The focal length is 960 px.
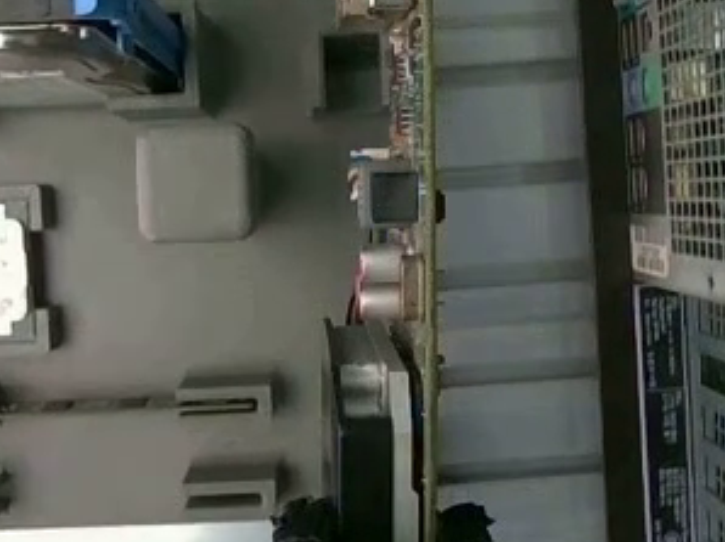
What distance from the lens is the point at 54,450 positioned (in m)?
0.379

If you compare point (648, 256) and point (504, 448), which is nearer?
point (648, 256)

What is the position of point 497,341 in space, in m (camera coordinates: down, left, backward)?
(0.028, -0.054, -0.388)

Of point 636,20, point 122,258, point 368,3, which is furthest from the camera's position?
point 122,258

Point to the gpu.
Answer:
[397, 222]

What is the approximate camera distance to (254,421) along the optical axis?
38.2 cm

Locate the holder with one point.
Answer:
(115, 387)

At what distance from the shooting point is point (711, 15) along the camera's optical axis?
0.920 feet

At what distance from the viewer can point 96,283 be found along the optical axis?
375 millimetres

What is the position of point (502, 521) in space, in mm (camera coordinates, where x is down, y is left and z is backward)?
(102, -57, -394)

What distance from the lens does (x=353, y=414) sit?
0.144 meters

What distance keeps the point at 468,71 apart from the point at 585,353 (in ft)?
0.400

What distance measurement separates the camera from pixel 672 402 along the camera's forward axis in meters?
0.375

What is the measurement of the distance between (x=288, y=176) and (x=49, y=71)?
0.419 ft

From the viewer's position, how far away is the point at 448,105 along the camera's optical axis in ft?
1.247

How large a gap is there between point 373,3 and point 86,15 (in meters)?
0.092

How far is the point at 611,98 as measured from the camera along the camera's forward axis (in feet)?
1.196

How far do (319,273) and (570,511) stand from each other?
0.141 m

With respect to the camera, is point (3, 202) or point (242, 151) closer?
point (242, 151)
